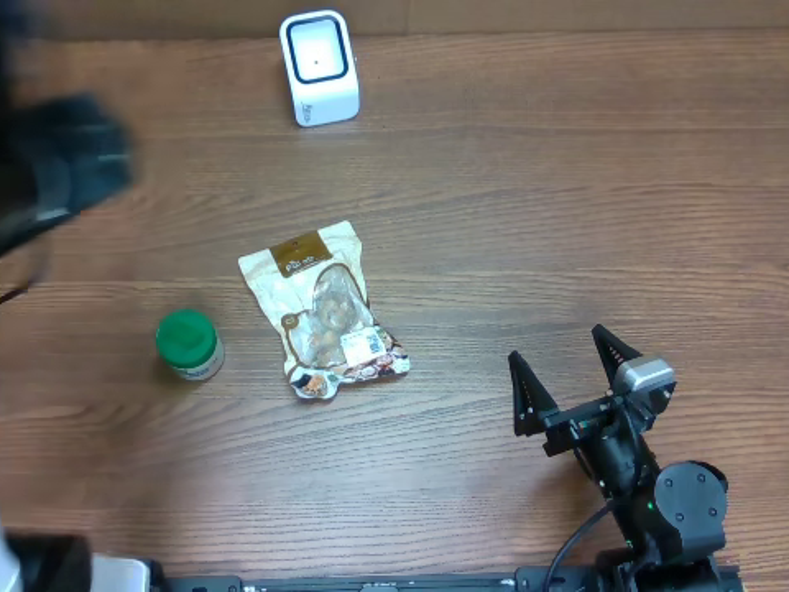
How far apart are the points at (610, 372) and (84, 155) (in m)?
0.551
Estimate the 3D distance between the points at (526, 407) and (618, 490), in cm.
11.2
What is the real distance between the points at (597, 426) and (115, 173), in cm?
47.0
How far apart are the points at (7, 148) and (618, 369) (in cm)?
60.2
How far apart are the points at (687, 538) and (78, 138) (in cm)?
52.6
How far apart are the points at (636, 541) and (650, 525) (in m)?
0.048
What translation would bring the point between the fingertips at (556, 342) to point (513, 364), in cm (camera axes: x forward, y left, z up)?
-1.4, 4.6, -2.0
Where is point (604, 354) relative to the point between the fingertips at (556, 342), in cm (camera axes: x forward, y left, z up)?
1.2, -5.2, -1.2
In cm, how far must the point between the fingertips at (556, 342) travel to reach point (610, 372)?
6.7
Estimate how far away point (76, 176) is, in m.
0.464
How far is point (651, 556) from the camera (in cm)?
62.5
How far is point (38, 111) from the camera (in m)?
0.454
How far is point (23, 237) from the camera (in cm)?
47.4
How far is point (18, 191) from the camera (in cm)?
39.4
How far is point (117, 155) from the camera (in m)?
0.481
